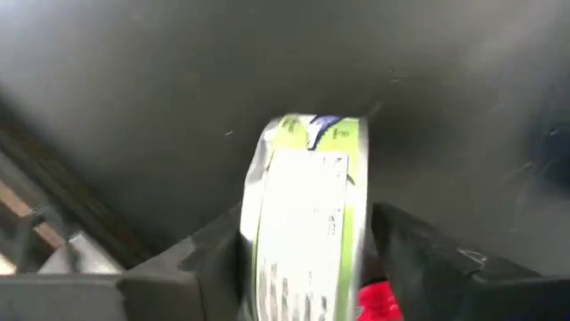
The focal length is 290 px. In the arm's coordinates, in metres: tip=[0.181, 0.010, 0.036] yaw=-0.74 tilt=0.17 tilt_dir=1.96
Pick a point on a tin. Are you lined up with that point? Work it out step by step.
Tin: pixel (311, 223)
Where the gripper would land: (314, 213)
Error right in the image: about 0.002 m
Error up in the image: about 0.014 m (as if seen from straight overhead; perspective puts the point's pixel below the landing spot)
Image right, in the arm's axes = (cos(yaw), sin(yaw)) = (cos(-0.74), sin(-0.74)) = (0.738, -0.674)
Image up, in the arm's axes = (-sin(yaw), cos(yaw)) = (0.674, 0.738)
Move = error right * image right + error up * image up = 0.002 * (0.738, -0.674) + 0.014 * (0.674, 0.738) = (0.011, 0.009) m
Goal = tip + move = (0.181, 0.010) + (0.011, 0.009) = (0.192, 0.019) m
Length of the move = sqrt(0.011^2 + 0.009^2) = 0.014 m
Lined up (within 0.02 m)? 0.014 < 0.02, so yes
